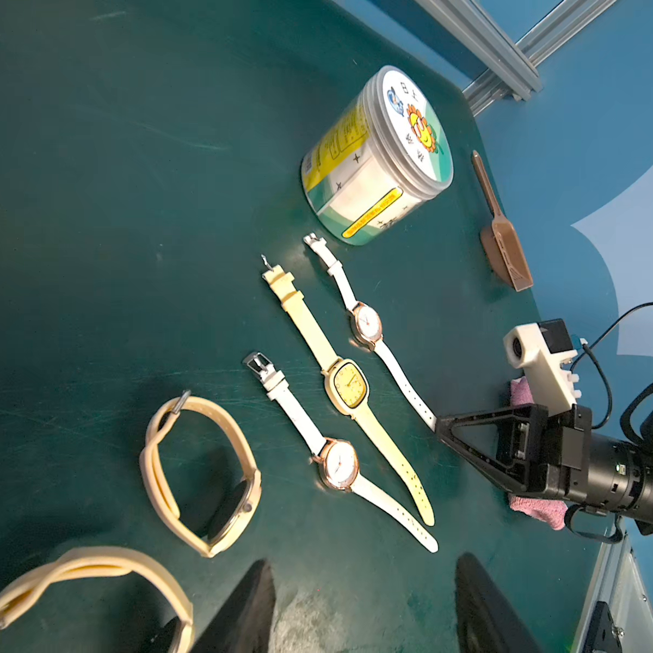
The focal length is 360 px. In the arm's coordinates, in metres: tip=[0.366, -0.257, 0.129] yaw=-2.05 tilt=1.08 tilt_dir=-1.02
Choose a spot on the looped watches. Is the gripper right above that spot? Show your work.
Looped watches: at (212, 475)
Spot straight below the gripper: (217, 545)
Offset right in the picture ≈ 0.003 m
Offset up in the picture ≈ 0.029 m
Picture right, in the arm's axes = (cos(yaw), sin(yaw)) = (cos(-2.05), sin(-2.05)) = (-0.461, -0.887)
Picture up, in the arm's axes = (-sin(yaw), cos(yaw)) = (0.887, -0.461)
Move = offset right × picture right + offset up × picture up = 0.003 × (-0.461, -0.887) + 0.029 × (0.887, -0.461) = (0.024, -0.016) m
Goal = tip + move = (0.366, -0.257) + (0.024, -0.016) = (0.390, -0.273) m
Distance to move = √(0.024² + (-0.016)²) = 0.029 m
Lined up (within 0.02 m)? 0.029 ≥ 0.02, so no
